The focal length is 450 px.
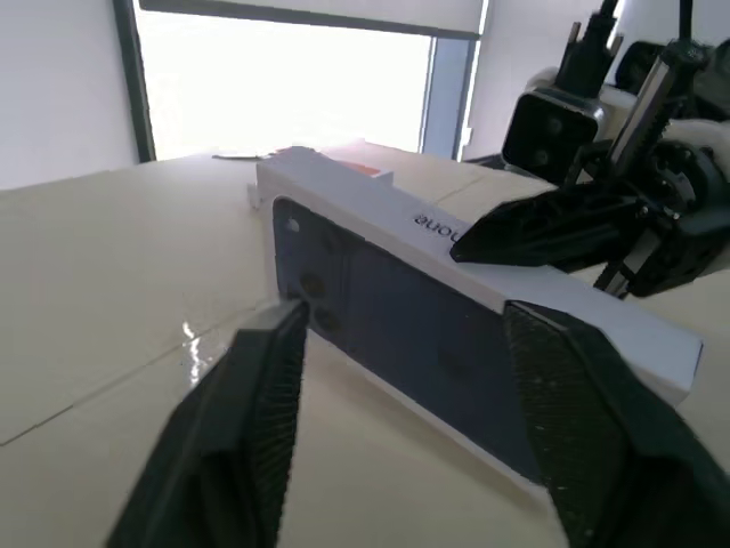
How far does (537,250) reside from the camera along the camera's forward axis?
0.149 metres

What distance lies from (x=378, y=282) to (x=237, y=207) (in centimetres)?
35.9

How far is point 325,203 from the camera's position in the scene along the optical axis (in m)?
0.175

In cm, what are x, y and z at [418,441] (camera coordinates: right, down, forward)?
(2.6, 8.4, 22.8)

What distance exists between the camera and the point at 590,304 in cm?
14.6

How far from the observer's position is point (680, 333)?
145 millimetres

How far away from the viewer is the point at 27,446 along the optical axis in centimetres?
21.1

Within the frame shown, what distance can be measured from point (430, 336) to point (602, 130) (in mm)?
122

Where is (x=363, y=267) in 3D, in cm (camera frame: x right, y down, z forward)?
(-0.1, -0.3, 17.9)

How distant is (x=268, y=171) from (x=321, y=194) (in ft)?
0.101

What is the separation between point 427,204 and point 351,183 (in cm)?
3.2

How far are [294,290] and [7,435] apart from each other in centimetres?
15.8

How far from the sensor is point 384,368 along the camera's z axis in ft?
0.652

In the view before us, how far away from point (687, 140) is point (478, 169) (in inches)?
22.47

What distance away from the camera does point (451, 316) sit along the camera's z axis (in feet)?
0.533

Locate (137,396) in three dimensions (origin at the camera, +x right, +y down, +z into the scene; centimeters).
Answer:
(-12.5, 6.6, 24.4)

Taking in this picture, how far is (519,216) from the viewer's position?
0.152 meters

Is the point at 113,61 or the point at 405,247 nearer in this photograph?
the point at 405,247

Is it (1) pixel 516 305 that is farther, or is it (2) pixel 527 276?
(2) pixel 527 276

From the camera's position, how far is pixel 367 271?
179mm

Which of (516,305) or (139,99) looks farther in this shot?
(139,99)

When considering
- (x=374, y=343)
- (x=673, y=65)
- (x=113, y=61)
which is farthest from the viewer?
(x=113, y=61)

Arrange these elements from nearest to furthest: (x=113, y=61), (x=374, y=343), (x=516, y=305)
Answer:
(x=516, y=305) → (x=374, y=343) → (x=113, y=61)
